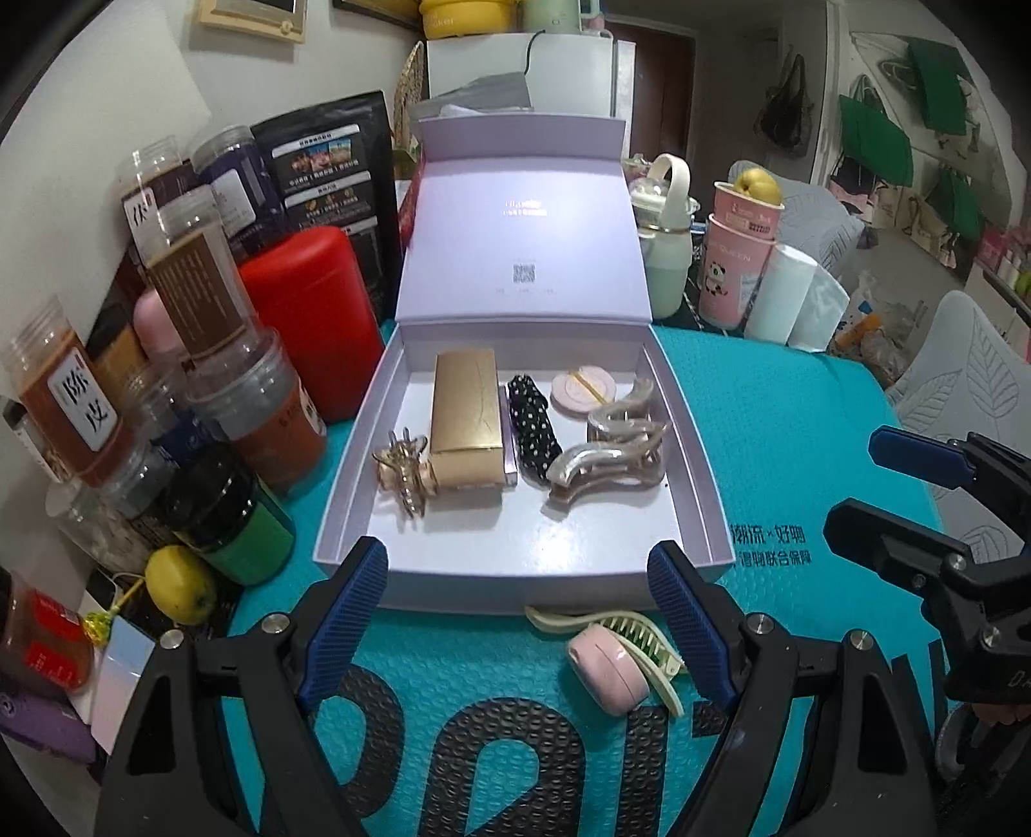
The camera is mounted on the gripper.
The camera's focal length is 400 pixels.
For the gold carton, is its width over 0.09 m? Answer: No
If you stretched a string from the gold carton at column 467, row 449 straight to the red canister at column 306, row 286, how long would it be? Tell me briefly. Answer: 0.167 m or so.
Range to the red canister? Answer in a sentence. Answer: That's 0.241 m.
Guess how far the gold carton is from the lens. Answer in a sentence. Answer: That's 0.230 m.
